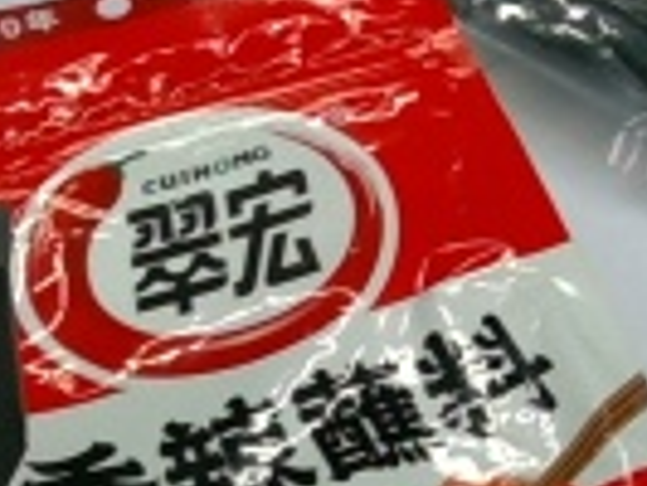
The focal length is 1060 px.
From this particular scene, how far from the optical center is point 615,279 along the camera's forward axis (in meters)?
0.246

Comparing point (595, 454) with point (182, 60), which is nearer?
point (595, 454)

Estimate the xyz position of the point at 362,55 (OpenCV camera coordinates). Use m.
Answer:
(0.009, -0.045, 0.259)

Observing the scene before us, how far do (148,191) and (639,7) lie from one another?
12.8 cm

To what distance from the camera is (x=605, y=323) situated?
230mm

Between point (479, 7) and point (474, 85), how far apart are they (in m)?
0.022

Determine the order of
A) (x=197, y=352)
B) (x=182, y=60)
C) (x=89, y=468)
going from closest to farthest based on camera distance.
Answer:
(x=89, y=468) < (x=197, y=352) < (x=182, y=60)

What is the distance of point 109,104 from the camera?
24.5 cm

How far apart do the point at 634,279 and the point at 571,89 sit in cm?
5.2

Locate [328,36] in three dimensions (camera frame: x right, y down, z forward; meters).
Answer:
(0.001, -0.050, 0.260)

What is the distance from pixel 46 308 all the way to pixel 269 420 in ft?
0.175

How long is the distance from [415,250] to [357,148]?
0.094 feet

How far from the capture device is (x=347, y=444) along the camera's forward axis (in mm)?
206

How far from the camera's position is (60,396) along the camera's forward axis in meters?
0.210

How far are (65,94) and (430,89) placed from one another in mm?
86

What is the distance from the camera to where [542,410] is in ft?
0.701

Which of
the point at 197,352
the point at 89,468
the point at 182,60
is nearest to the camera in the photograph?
the point at 89,468

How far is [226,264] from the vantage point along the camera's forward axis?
23.1 cm

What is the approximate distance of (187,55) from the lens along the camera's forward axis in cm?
25.3

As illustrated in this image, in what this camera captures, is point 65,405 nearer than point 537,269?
Yes

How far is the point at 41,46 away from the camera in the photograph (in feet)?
0.817

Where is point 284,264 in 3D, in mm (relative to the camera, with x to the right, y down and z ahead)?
(-9, 5, 233)
